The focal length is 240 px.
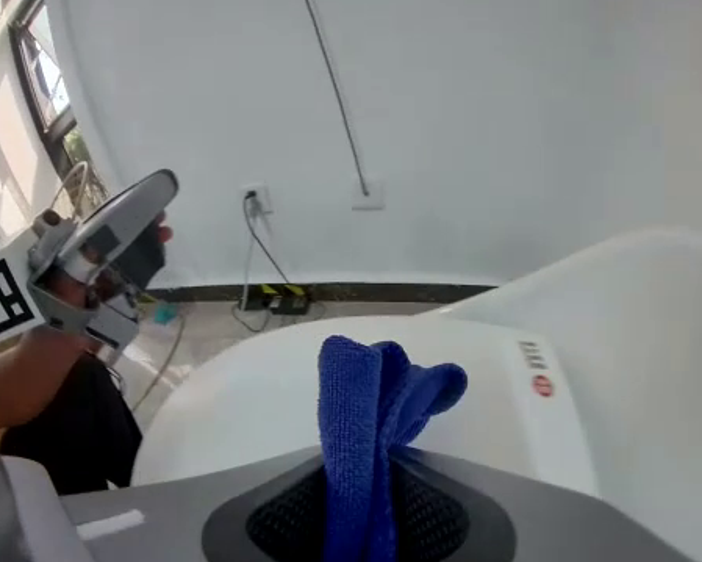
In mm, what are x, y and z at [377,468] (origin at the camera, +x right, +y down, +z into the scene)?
(10, 74, 75)

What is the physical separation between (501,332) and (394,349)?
171 millimetres

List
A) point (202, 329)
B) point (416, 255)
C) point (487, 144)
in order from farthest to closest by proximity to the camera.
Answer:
point (202, 329) → point (416, 255) → point (487, 144)

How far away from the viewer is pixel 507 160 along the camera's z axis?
0.54 metres

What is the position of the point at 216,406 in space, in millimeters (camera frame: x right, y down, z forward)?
(-139, 121, 202)

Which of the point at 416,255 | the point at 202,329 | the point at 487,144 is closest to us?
the point at 487,144

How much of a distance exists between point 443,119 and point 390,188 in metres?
0.23

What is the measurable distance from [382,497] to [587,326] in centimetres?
25.7

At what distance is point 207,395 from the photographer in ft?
0.69

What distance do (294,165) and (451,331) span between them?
62.4 centimetres

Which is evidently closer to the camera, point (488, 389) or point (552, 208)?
point (488, 389)

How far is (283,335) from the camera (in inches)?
10.29

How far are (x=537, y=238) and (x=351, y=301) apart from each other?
0.69 m

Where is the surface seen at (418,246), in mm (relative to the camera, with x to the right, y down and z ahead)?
(214, -114, 748)

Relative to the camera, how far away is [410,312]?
0.83m

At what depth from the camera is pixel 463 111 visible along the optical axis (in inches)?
19.59

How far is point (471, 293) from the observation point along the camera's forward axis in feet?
2.64

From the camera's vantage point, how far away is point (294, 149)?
24.45 inches

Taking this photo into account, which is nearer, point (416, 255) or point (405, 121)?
point (405, 121)

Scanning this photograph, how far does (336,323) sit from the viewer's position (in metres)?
0.27

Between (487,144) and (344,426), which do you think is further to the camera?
(487,144)

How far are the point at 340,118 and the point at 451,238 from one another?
46.3 centimetres

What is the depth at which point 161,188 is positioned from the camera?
155mm
